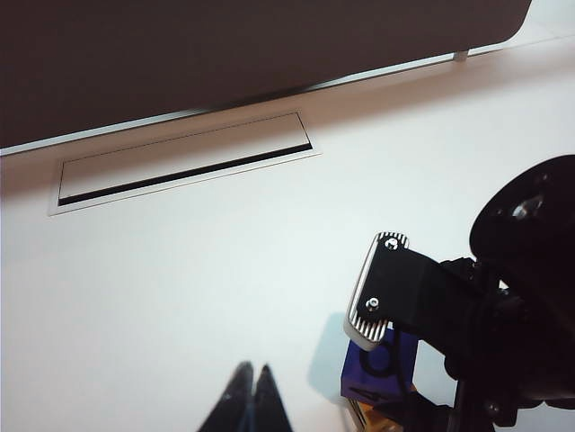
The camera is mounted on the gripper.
> teleop check: sideways distance from claw to the purple block, in centimeters?
Right 6.4 cm
> Would a 30 cm advance of the TCP along its approach vector fall short of the purple block? (Y/N)
N
